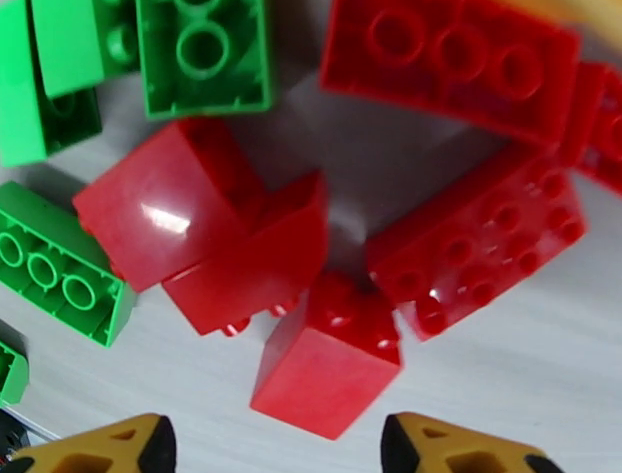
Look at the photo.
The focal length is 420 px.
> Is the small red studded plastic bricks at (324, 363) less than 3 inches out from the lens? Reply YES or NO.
NO.
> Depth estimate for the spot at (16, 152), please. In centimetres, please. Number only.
9.3
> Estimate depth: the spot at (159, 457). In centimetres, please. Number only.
7.8
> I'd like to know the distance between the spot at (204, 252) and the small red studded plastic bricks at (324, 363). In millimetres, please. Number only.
44
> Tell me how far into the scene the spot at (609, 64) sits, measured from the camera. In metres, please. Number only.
0.100
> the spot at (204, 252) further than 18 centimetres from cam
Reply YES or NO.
NO.
